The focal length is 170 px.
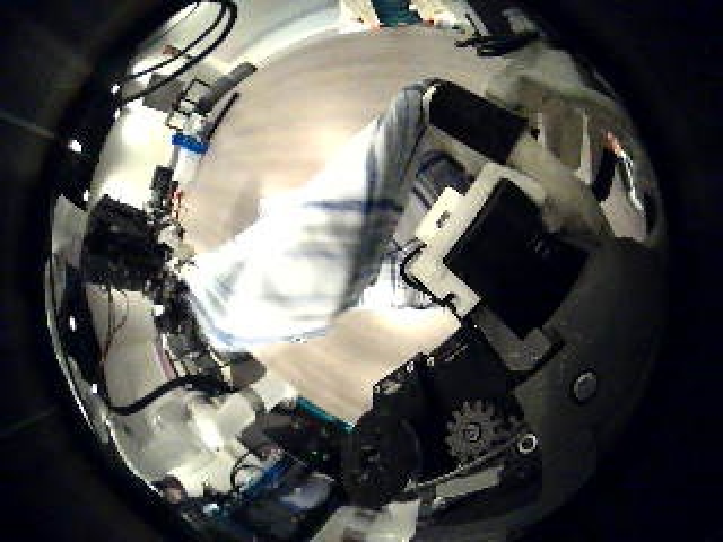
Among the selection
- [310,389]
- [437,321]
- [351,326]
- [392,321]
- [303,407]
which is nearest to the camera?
[437,321]

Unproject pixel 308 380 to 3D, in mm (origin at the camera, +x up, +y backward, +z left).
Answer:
(-255, -330, 106)

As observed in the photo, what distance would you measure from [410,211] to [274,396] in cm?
58.4

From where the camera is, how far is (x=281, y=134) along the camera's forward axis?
1.175 feet

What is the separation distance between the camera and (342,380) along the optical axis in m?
0.298

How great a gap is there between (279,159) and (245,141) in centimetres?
26.1

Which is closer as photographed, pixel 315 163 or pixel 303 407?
pixel 315 163

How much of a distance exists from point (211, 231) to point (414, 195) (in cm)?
65.1

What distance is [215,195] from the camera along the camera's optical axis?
0.485 m

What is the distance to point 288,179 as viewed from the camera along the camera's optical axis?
1.117ft

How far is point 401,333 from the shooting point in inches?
10.13

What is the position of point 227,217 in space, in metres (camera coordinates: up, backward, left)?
(0.152, -0.439, 0.399)

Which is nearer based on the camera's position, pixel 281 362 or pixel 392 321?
pixel 392 321

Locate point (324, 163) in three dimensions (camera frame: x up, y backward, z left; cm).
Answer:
(20.5, -30.5, 6.2)

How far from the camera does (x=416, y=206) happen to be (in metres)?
0.229

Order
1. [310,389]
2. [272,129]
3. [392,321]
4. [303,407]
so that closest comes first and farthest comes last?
[392,321] < [310,389] < [272,129] < [303,407]

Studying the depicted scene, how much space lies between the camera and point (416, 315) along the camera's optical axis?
248 millimetres

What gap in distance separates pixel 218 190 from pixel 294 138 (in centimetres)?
38.2

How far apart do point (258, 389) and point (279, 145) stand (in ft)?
2.201

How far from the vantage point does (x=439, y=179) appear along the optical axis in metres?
0.228

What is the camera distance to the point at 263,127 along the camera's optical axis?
15.53 inches

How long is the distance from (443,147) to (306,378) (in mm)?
524

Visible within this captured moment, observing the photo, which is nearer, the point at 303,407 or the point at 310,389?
the point at 310,389
